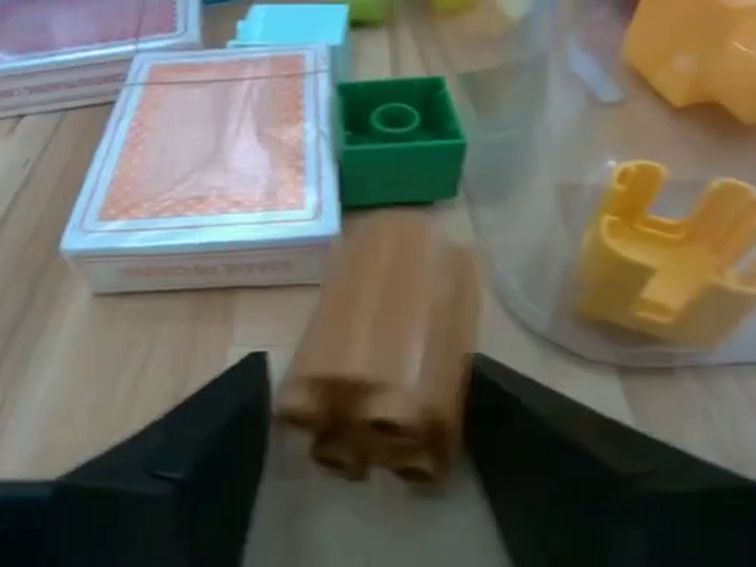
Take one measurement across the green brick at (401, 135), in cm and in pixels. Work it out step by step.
Physical size ≈ 3.6 cm
Edges: (398, 79), (405, 204)
Apparent size = √((405 - 398)² + (204 - 79)²) = 125 px
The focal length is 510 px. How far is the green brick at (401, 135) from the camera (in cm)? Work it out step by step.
Depth = focal length · physical size / apparent size = 510 · 3.6 / 125 = 14.7 cm
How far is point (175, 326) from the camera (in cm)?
12.6
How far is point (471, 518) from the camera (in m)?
0.10
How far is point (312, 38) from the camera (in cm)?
17.9
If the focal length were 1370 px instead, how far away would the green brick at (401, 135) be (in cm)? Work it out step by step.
Depth = focal length · physical size / apparent size = 1370 · 3.6 / 125 = 39.5 cm
